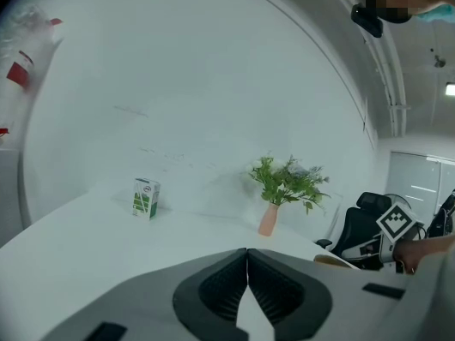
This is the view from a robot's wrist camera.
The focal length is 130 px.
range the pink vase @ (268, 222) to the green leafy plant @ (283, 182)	165 millimetres
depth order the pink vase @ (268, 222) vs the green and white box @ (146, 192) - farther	the pink vase
